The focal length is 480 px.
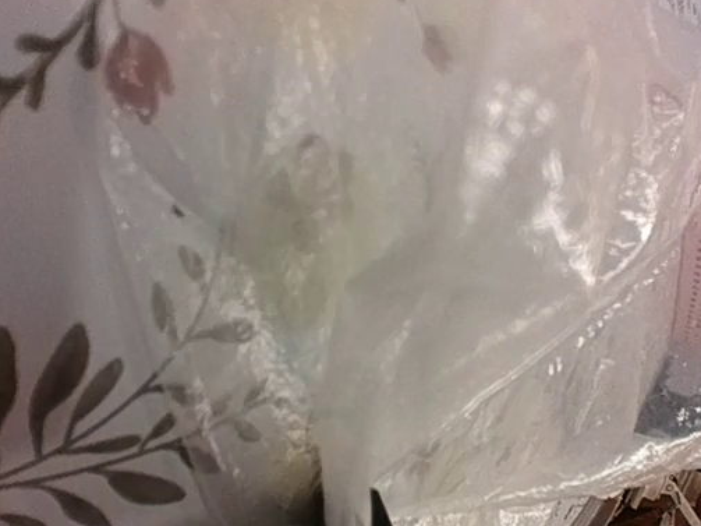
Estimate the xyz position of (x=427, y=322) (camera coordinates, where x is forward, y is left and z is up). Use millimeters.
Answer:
(99, -16, -13)

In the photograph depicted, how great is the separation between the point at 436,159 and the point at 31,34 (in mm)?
71

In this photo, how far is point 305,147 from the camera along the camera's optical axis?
6.7 cm

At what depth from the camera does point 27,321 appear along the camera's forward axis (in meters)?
0.045

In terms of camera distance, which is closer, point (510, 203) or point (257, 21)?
point (257, 21)

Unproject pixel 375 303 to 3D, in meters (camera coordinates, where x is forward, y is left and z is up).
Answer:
(0.086, -0.005, -0.007)

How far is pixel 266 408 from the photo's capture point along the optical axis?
0.243 feet

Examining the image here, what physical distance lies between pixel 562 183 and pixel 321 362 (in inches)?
3.75

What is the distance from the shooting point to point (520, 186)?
0.372 feet

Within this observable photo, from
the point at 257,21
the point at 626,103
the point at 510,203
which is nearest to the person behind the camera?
the point at 257,21

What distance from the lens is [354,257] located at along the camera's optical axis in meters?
0.079

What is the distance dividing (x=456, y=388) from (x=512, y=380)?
0.033m

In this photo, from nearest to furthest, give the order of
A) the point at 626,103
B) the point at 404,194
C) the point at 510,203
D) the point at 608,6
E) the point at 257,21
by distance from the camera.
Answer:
the point at 257,21 → the point at 404,194 → the point at 510,203 → the point at 608,6 → the point at 626,103

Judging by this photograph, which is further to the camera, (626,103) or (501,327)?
(626,103)

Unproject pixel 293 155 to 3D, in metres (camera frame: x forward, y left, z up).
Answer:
(0.066, 0.008, 0.015)

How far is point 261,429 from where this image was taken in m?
0.074

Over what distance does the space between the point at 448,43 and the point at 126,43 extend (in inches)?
2.38

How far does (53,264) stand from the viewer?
0.046m

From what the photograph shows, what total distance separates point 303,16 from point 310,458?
2.95 inches

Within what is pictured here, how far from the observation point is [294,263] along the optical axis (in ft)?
0.234

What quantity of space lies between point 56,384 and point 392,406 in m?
0.068

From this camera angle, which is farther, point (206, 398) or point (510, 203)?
point (510, 203)

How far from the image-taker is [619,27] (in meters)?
0.152
